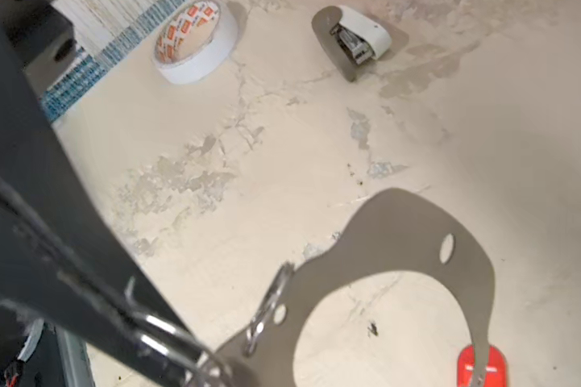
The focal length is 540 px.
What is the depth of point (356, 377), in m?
0.296
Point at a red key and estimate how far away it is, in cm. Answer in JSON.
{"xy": [496, 382], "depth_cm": 25.7}
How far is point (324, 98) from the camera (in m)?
0.427
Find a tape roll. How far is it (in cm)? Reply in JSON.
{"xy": [195, 39], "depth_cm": 53.3}
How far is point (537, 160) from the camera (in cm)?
31.0
